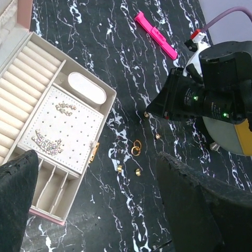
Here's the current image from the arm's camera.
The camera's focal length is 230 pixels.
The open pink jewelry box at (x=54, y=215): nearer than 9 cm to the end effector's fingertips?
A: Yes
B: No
B: No
